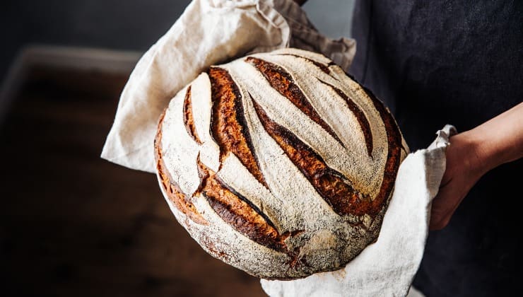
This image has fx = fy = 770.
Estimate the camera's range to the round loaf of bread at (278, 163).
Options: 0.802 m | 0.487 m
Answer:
0.802 m
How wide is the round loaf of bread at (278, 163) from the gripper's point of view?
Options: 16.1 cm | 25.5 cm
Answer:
25.5 cm
